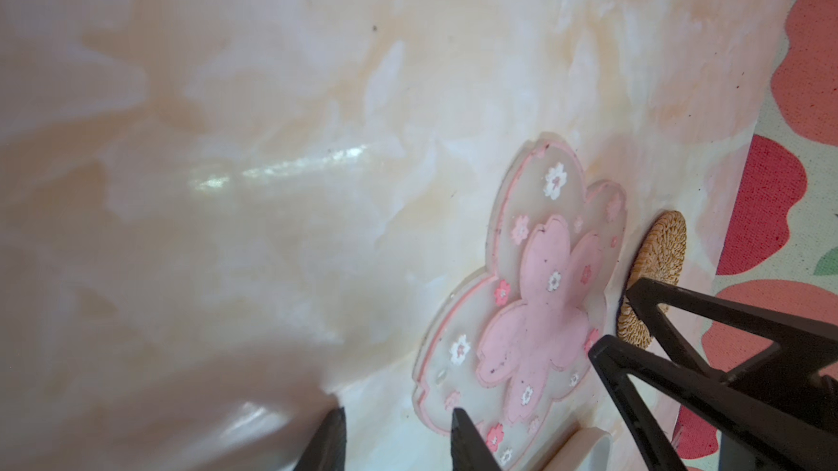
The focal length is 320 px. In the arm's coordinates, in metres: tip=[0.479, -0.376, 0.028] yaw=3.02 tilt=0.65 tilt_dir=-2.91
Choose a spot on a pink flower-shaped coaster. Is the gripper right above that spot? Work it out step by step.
Pink flower-shaped coaster: at (517, 326)
Spot straight below the gripper: (374, 401)
Offset right in the picture ≈ 0.074 m
Offset up in the picture ≈ 0.002 m
Picture right, in the arm's axes = (cos(yaw), sin(yaw)) = (cos(3.02), sin(3.02)) = (-0.993, 0.121)
Picture up, in the arm's axes = (-sin(yaw), cos(yaw)) = (-0.121, -0.993)
Move = offset right × picture right + offset up × picture up = 0.074 × (-0.993, 0.121) + 0.002 × (-0.121, -0.993) = (-0.074, 0.007) m
Target = tip + move = (0.479, -0.376) + (-0.074, 0.007) = (0.405, -0.369) m
Distance to move = √((-0.074)² + 0.007²) = 0.074 m
Lined up (within 0.02 m)? 0.074 ≥ 0.02, so no
